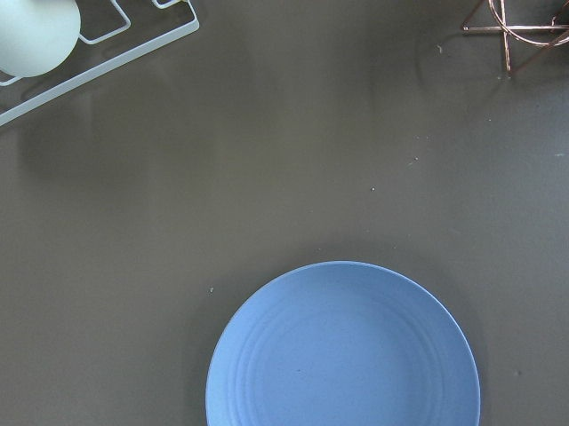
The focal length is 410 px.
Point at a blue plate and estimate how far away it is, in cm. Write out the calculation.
Position in the image: (344, 351)
Endpoints: (218, 343), (468, 343)
Apparent size = 468 − 218 = 250 px
Physical size ≈ 20.9 cm
Depth = focal length × physical size / apparent size = 410 × 20.9 / 250 = 34.3 cm
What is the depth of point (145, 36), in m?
0.382
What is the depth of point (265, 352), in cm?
36.6
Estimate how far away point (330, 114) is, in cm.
38.0
